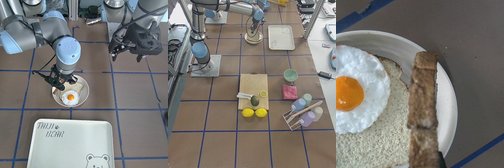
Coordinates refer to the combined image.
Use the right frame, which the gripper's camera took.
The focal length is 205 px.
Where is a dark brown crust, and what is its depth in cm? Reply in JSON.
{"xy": [423, 112], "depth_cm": 10.9}
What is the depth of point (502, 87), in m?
0.271
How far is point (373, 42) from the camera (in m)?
0.199
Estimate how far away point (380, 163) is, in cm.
23.8
